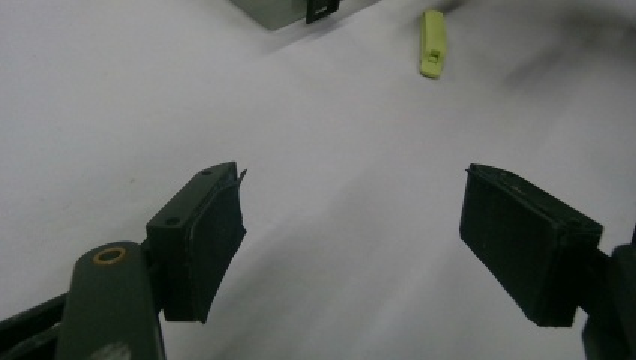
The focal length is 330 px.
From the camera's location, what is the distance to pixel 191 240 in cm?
6.6

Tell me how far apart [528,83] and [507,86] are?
0.019m

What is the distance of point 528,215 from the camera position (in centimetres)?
7.1

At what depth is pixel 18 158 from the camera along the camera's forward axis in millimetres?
133

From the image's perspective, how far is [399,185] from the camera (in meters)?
0.158

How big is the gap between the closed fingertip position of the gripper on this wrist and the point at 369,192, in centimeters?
4.4

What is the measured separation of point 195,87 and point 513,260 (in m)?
0.158

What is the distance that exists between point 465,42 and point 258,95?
0.532 ft

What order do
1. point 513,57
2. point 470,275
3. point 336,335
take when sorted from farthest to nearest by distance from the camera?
1. point 513,57
2. point 470,275
3. point 336,335

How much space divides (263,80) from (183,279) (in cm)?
13.6

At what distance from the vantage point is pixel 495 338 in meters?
0.127

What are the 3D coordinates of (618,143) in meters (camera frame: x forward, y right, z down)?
(0.205, 0.191, -0.024)

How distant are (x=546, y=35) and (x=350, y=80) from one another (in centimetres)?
19.0

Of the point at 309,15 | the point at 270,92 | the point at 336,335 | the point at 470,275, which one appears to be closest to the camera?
the point at 336,335

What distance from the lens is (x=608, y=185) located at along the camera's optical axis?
0.603 ft

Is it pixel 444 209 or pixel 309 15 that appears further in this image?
pixel 309 15

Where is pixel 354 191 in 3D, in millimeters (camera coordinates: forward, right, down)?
(152, 17, 5)

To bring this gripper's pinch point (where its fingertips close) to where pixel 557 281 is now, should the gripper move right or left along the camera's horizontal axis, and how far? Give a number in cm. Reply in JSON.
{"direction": "right", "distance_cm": 3.9}

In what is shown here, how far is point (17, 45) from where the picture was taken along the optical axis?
0.164m

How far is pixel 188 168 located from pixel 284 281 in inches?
2.56

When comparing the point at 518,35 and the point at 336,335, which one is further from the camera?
the point at 518,35

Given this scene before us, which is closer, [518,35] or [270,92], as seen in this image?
[270,92]

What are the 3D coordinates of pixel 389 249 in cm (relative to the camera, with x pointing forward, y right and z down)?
(14.0, 3.0, 3.0)

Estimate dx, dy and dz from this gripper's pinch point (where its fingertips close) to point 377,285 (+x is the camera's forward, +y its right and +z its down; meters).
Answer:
(0.019, 0.014, 0.040)

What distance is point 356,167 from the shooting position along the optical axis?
15.9 centimetres

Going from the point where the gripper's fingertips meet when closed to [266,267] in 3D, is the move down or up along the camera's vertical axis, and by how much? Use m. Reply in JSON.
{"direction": "down", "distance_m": 0.032}

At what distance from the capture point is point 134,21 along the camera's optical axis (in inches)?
7.36
